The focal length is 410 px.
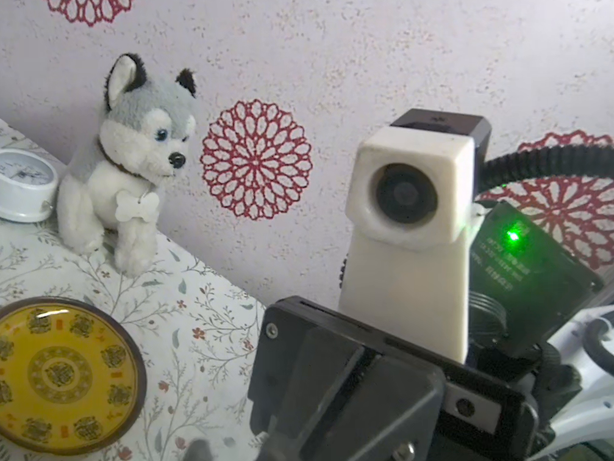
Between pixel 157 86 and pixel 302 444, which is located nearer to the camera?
pixel 302 444

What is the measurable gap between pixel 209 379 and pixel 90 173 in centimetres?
26.6

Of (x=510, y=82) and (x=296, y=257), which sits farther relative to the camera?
(x=296, y=257)

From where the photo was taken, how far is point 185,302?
53.8 centimetres

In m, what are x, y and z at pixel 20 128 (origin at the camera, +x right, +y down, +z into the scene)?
(-0.493, -0.164, 0.639)

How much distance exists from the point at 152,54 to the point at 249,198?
0.821 feet

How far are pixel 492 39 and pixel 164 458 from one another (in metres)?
0.587

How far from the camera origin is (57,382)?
0.338m

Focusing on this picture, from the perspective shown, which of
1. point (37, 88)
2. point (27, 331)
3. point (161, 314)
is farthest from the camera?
point (37, 88)

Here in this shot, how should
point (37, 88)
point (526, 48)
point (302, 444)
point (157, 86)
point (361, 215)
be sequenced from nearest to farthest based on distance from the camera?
point (302, 444) < point (361, 215) < point (157, 86) < point (526, 48) < point (37, 88)

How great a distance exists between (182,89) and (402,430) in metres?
0.430

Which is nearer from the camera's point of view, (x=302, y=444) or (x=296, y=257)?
(x=302, y=444)

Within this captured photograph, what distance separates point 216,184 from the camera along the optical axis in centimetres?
64.3

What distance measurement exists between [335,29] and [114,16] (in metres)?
0.326

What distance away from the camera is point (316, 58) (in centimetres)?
57.3

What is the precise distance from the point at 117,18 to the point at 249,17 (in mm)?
202

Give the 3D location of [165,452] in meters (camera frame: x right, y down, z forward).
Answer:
(-0.131, 0.191, 0.364)

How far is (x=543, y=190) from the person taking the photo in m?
0.621

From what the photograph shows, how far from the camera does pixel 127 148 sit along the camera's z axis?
0.432m

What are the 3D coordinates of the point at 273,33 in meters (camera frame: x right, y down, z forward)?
(-0.051, -0.257, 0.567)

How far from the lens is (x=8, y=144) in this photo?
0.552 metres

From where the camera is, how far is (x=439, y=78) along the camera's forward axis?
1.879 ft

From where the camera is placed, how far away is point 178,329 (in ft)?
1.613
